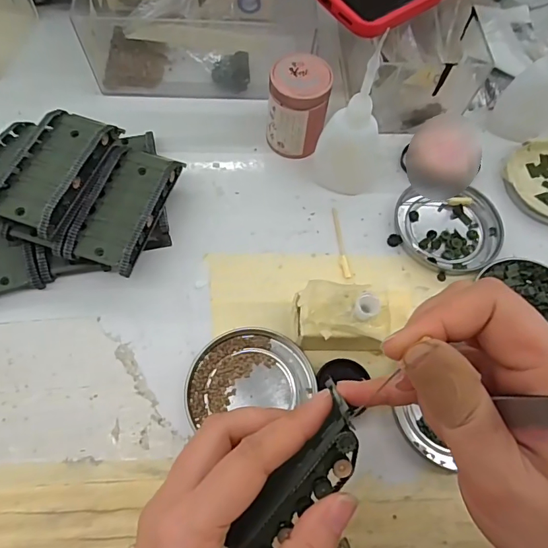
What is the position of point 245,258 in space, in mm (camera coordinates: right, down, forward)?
(-20, -11, 325)

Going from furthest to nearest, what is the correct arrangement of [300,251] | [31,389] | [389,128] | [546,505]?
[389,128]
[300,251]
[31,389]
[546,505]

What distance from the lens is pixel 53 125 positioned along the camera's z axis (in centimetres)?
30.6

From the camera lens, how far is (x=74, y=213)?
290 mm

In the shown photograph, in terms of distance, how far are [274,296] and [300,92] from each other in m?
0.142

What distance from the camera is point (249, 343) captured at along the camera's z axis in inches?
11.70

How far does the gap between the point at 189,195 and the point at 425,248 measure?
0.598 ft

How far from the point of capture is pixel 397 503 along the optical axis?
264 mm

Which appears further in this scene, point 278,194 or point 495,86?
point 495,86

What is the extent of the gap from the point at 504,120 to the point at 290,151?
0.612 feet

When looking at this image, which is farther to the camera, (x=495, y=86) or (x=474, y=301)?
(x=495, y=86)

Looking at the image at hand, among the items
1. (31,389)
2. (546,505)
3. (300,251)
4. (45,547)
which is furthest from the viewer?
(300,251)

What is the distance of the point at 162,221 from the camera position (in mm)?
318

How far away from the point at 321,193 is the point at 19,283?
22.3 centimetres

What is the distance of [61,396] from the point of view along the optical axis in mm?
279

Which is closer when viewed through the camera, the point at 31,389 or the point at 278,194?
the point at 31,389

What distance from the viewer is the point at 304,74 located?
0.317 meters

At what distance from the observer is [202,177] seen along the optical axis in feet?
1.159

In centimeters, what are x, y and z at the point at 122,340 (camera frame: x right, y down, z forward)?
(-9.9, 4.3, 29.5)

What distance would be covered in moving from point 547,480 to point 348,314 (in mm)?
138

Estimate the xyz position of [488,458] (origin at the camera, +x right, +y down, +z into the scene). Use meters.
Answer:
(0.073, 0.063, 0.153)

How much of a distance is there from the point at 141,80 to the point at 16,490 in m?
0.321

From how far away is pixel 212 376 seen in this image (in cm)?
28.6
